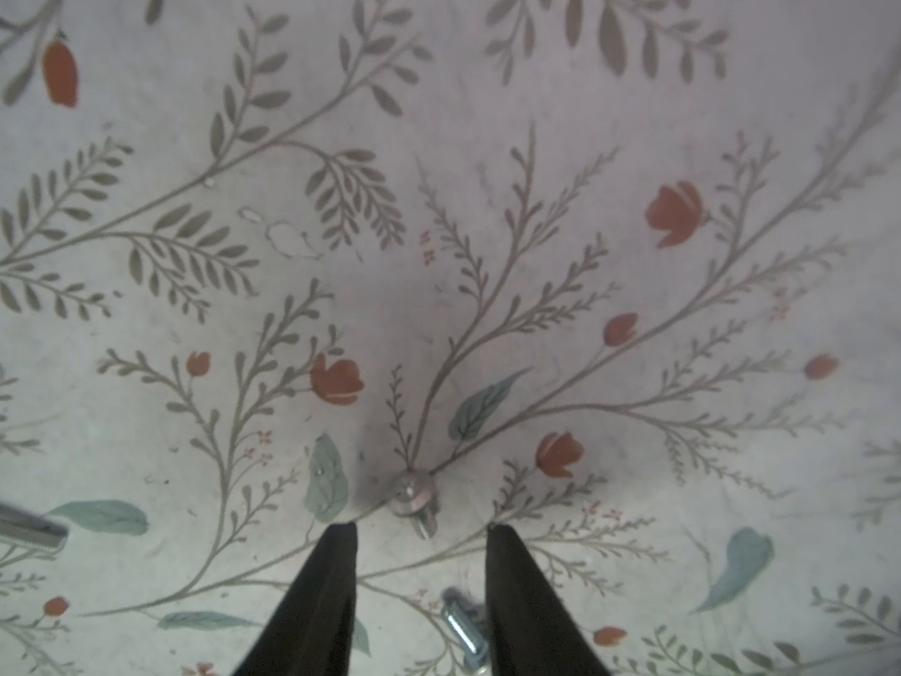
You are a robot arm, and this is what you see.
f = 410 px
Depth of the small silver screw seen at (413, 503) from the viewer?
approximately 0.106 meters
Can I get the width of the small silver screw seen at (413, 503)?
approximately 0.012 meters
